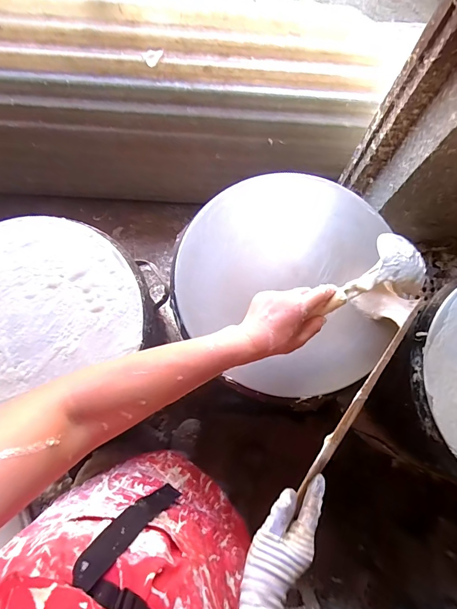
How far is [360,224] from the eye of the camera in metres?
0.599

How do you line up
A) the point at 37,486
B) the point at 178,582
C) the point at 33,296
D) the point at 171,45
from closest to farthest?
the point at 37,486
the point at 178,582
the point at 33,296
the point at 171,45

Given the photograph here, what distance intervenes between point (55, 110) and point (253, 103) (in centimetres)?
64.5

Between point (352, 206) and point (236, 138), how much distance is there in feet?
2.282

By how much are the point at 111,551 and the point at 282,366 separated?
0.320 m

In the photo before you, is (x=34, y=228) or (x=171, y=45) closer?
(x=34, y=228)

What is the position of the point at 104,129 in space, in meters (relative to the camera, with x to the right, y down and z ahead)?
(-0.410, -0.581, 1.183)

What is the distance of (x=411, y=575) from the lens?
1089mm

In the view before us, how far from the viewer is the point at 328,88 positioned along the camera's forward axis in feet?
3.599

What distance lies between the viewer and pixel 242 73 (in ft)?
3.505

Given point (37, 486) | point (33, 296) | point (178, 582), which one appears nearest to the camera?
point (37, 486)

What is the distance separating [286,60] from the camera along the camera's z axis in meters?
1.071

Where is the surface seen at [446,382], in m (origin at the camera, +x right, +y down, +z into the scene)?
(0.324, 0.117, 0.530)

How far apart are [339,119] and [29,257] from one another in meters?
0.980

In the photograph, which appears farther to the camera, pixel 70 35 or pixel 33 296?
pixel 70 35

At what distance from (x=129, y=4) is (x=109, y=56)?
0.150 metres

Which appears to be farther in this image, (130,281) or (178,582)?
(130,281)

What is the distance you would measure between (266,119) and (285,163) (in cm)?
14.8

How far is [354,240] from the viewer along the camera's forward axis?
589mm

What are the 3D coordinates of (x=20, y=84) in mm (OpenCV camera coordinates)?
(-696, -737, 1192)

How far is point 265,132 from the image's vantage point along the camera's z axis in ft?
3.761

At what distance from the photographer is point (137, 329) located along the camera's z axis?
0.553 meters

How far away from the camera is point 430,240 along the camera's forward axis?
1.070m
